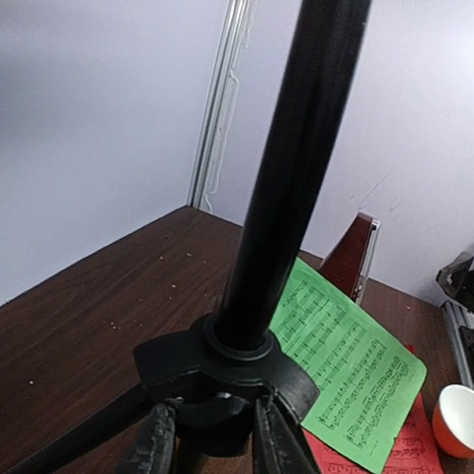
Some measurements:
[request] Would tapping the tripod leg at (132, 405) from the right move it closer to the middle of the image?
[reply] No.
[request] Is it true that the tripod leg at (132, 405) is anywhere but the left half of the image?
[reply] No.
